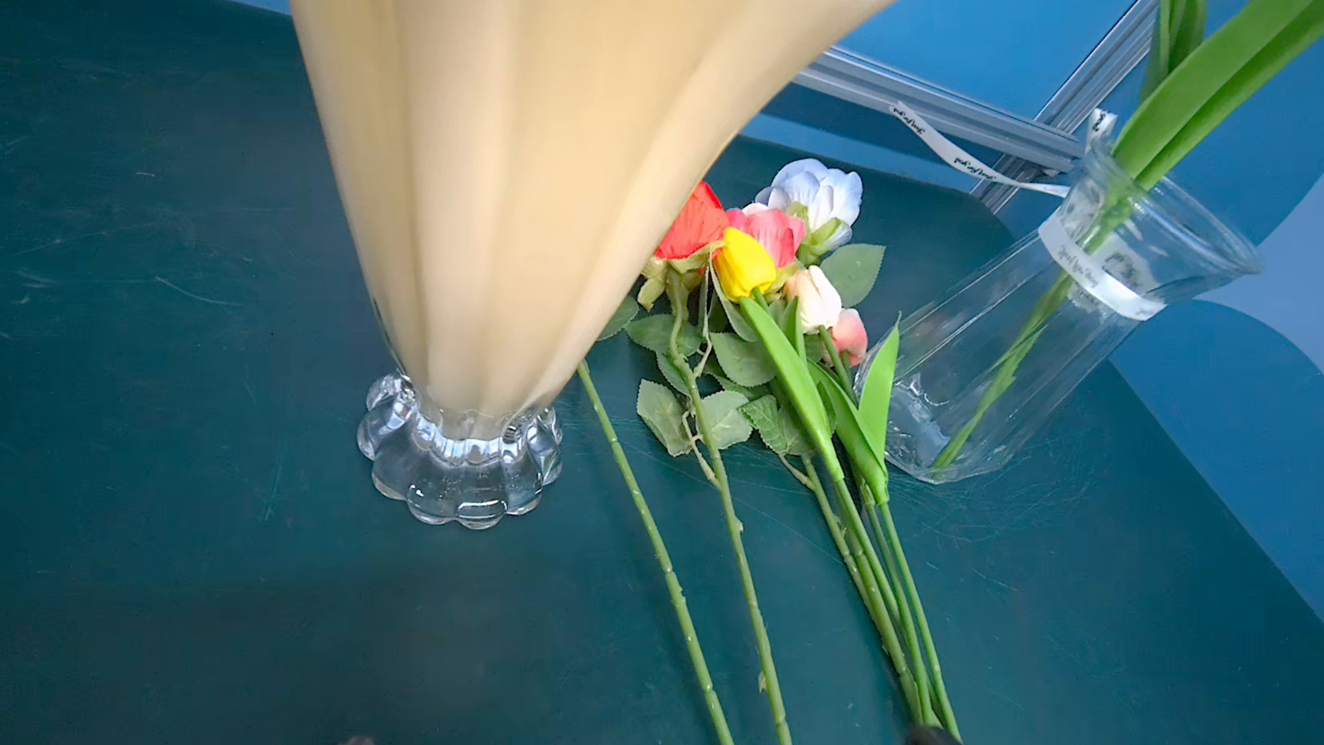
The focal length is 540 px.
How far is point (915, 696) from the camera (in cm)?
26.3
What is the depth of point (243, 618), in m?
0.18
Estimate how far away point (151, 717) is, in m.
0.16
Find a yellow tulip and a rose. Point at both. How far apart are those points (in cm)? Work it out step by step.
Yellow tulip: pixel (746, 267), depth ≈ 32.7 cm
Rose: pixel (810, 287), depth ≈ 35.1 cm
Difference in the image plane ≈ 4.7 cm
Depth difference = 35.1 - 32.7 = 2.4 cm
Straight-line distance = √(difference in the image plane² + depth difference²) = √(4.7² + 2.4²) = 5.3 cm
